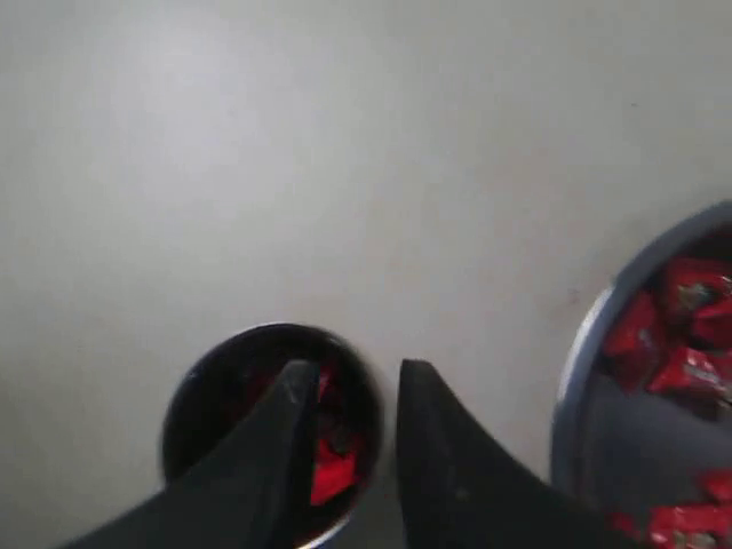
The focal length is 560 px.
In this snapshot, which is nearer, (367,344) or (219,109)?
(367,344)

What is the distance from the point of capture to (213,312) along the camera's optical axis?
0.838ft

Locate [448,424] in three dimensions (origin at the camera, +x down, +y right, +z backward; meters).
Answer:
(0.027, 0.013, -0.089)

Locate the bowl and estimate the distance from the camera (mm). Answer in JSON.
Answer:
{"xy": [572, 379], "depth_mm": 208}

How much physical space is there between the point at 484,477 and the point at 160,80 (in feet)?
0.881

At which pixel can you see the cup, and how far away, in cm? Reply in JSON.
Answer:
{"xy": [184, 400], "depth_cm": 17.1}

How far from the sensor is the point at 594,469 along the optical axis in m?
0.235

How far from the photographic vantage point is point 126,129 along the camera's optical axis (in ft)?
0.916

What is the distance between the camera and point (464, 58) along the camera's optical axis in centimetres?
28.9

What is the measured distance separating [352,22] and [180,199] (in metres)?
0.128

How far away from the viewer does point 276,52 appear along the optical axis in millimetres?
291

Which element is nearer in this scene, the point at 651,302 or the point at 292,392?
the point at 292,392

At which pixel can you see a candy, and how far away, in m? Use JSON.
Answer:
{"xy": [334, 471], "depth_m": 0.184}

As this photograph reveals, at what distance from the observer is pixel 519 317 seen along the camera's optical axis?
0.254m

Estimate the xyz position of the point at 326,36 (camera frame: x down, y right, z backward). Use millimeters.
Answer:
(-112, -20, -293)

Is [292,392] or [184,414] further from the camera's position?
[184,414]

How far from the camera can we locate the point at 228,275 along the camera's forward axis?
260 mm

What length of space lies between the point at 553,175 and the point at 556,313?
2.64 inches

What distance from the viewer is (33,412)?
244 mm

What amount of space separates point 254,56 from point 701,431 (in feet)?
0.884
